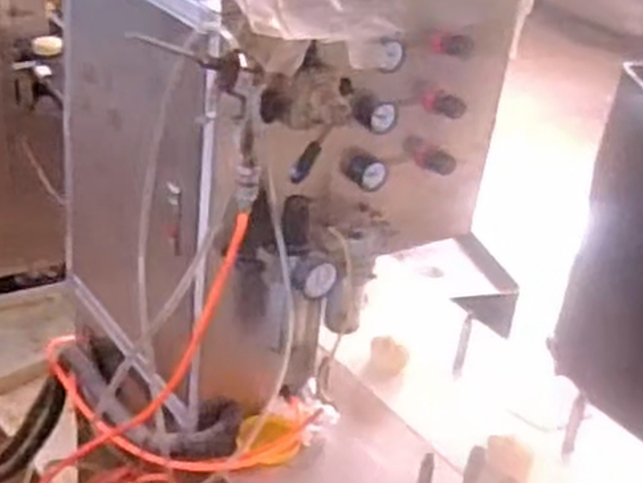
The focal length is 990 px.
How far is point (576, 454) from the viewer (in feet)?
4.513

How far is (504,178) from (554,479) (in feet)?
5.117

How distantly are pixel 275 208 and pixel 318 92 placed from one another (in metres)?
0.146

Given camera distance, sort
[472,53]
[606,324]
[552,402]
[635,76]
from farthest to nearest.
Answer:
[606,324]
[635,76]
[552,402]
[472,53]

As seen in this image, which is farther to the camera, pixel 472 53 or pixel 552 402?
pixel 552 402

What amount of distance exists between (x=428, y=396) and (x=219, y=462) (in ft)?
1.224

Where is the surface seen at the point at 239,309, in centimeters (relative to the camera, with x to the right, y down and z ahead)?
(-10.6, 8.7, 126.1)

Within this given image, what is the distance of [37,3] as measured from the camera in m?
2.481

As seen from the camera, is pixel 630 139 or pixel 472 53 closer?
pixel 472 53

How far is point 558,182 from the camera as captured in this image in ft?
9.089

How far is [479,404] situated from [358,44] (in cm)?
60.3

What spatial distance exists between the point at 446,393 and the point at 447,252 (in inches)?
49.61

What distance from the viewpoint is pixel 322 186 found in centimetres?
125.2

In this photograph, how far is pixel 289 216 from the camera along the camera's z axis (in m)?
1.164

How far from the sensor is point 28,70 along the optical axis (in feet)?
8.492

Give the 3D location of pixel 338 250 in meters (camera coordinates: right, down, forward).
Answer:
(0.019, 0.010, 1.205)

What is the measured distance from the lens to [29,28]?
251.8 centimetres

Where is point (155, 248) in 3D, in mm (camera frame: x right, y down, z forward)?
(-210, 9, 1236)

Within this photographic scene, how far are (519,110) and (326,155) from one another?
165.1 centimetres

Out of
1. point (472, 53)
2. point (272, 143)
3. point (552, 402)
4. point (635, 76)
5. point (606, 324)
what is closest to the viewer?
point (272, 143)

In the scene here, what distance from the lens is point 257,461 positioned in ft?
4.088

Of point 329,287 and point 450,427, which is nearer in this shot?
point 329,287

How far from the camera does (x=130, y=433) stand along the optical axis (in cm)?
134.2
